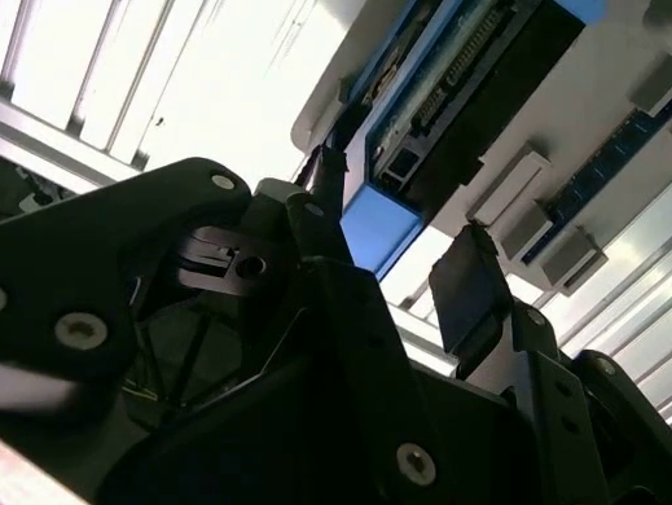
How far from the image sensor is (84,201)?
83mm

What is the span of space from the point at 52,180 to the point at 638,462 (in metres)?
0.340

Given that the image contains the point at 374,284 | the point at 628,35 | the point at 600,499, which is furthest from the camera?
the point at 628,35

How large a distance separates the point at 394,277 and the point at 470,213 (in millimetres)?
74

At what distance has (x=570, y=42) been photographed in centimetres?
12.3

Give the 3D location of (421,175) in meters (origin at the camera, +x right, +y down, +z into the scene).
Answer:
(0.025, -0.022, 0.146)

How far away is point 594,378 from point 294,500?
0.250ft

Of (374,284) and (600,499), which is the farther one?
(374,284)

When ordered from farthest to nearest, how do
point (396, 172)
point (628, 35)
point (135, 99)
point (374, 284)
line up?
point (135, 99), point (628, 35), point (396, 172), point (374, 284)

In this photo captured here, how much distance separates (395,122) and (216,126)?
0.176 metres

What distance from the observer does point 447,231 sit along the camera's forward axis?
1.064 feet

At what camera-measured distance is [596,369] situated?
11.0cm

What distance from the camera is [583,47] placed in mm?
262

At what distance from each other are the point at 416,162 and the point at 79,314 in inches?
3.99

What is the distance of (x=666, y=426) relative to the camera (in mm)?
100

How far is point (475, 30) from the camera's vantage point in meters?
0.129

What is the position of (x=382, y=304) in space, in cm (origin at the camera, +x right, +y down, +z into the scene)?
(0.8, 0.9, 8.8)

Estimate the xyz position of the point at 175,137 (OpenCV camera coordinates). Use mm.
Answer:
(-95, -68, 310)

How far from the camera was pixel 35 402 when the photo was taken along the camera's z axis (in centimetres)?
6.0

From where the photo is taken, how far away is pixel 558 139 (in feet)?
0.945

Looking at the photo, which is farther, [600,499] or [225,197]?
[225,197]

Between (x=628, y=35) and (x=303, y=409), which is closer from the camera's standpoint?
(x=303, y=409)

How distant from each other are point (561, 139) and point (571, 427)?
0.797 feet
